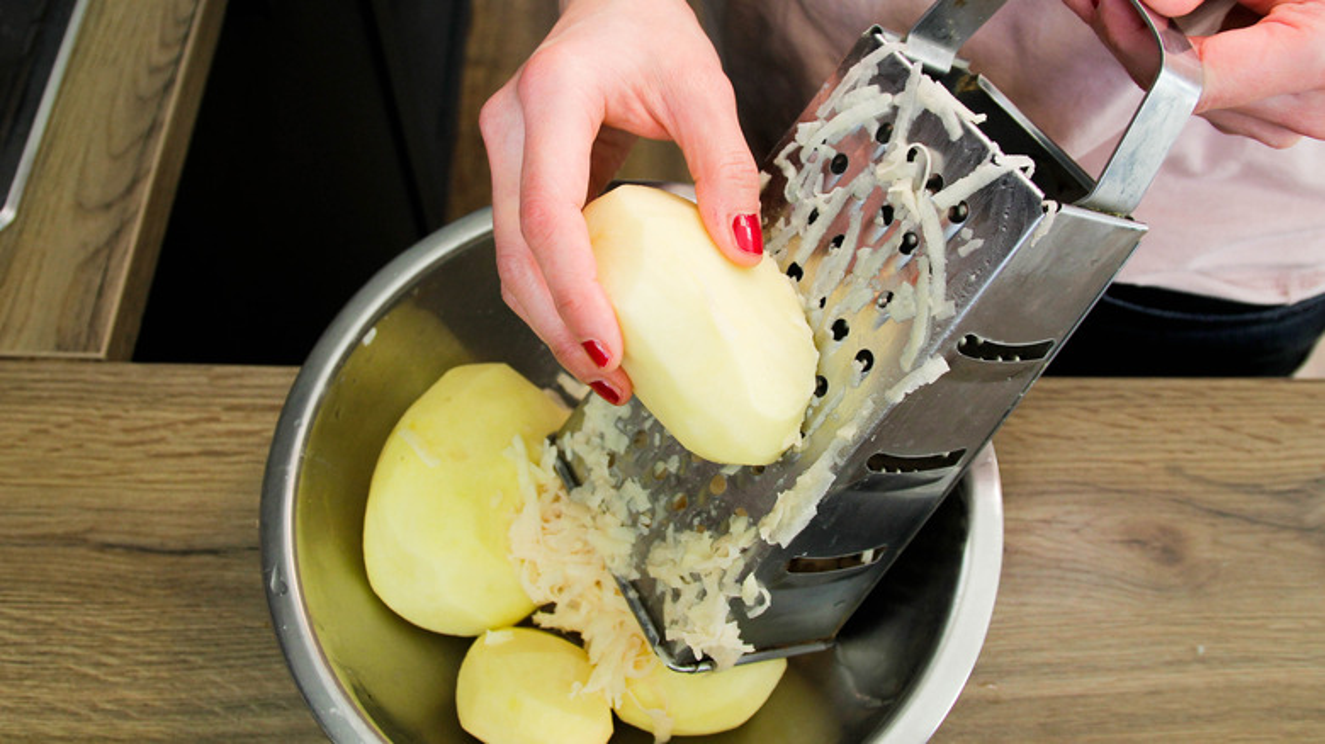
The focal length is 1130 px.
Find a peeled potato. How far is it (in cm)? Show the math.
Pixel: (704, 328)
Edge pixels: (612, 192), (782, 450)
Size in the image = sqrt((782 - 612)^2 + (450 - 192)^2) = 309 px
Real size: about 8.9 cm
Distance from the camera = focal length * real size / size in the image = 1130 * 8.9 / 309 = 32.5 cm
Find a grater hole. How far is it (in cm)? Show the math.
Pixel: (913, 461)
Edge pixels: (865, 464), (964, 456)
Size in the image = sqrt((964 - 865)^2 + (464 - 456)^2) = 99 px
Real size: about 2.9 cm
Distance from the camera = focal length * real size / size in the image = 1130 * 2.9 / 99 = 33.1 cm
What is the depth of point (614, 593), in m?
0.42
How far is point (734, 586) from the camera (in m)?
0.36
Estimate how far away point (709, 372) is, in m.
0.33
